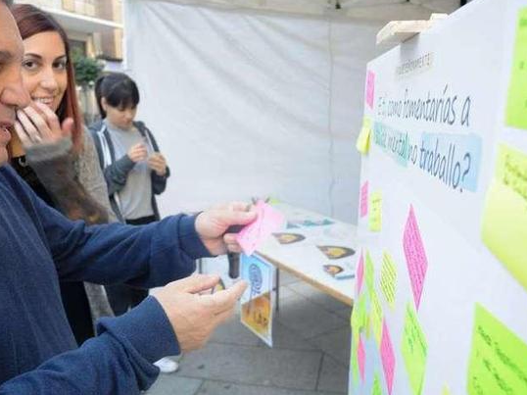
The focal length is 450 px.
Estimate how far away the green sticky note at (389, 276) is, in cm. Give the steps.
Endpoints: (389, 254), (387, 303)
True size ~ 9.5 cm
Size in the image = sqrt((389 - 387)**2 + (303 - 254)**2) = 49 px
Distance from the camera = focal length * true size / size in the image = 450 * 9.5 / 49 = 87.2 cm
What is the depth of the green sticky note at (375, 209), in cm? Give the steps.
Endpoints: (375, 191), (373, 232)
True size ~ 9.2 cm
Size in the image = sqrt((375 - 373)**2 + (232 - 191)**2) = 41 px
Distance from the camera = focal length * true size / size in the image = 450 * 9.2 / 41 = 101.0 cm
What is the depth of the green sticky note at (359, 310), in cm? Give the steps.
Endpoints: (363, 292), (360, 332)
True size ~ 10.9 cm
Size in the image = sqrt((363 - 360)**2 + (332 - 292)**2) = 40 px
Distance from the camera = focal length * true size / size in the image = 450 * 10.9 / 40 = 122.6 cm
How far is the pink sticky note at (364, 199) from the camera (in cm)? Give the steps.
Endpoints: (364, 182), (363, 217)
True size ~ 9.1 cm
Size in the image = sqrt((364 - 363)**2 + (217 - 182)**2) = 35 px
Distance from the camera = focal length * true size / size in the image = 450 * 9.1 / 35 = 117.0 cm
